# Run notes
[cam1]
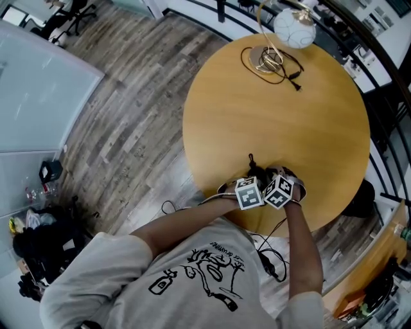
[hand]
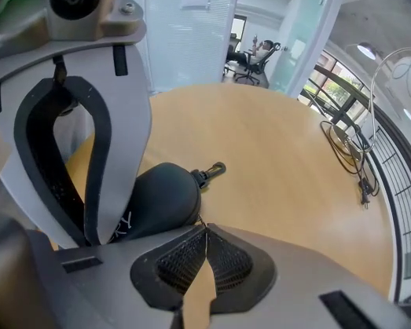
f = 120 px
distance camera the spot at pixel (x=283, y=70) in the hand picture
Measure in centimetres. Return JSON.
{"answer_cm": 136.6}
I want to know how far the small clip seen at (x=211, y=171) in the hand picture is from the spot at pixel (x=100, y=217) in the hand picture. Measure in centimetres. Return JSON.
{"answer_cm": 13.1}
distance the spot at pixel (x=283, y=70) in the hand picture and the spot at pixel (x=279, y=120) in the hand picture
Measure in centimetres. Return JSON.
{"answer_cm": 203.1}
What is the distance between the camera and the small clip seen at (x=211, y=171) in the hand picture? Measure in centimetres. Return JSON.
{"answer_cm": 16.1}
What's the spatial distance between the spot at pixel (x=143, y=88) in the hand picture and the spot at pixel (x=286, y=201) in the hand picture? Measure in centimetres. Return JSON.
{"answer_cm": 20.1}
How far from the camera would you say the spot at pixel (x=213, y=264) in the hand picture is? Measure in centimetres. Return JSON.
{"answer_cm": 8.7}
